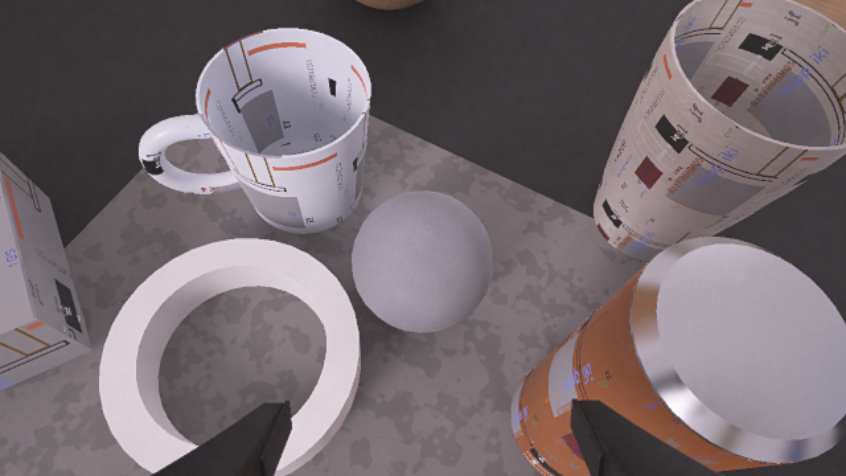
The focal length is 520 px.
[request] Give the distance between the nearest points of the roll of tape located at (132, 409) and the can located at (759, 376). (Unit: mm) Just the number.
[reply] 69
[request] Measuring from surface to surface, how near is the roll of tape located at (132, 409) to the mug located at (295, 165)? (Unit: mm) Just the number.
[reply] 15
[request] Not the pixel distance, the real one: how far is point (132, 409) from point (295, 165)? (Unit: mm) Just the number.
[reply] 113
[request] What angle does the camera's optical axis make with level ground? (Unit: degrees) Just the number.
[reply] 62
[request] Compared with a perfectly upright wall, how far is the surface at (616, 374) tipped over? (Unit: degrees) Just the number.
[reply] 0
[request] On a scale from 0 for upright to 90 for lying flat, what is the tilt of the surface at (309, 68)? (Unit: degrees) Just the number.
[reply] 4
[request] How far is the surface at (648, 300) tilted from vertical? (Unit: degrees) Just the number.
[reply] 45
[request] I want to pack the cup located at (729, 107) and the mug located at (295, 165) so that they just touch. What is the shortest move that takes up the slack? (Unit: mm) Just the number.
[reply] 111
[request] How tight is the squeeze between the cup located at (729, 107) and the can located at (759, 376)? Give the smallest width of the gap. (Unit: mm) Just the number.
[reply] 56
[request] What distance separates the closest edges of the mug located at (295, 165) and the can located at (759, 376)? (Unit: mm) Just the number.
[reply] 114
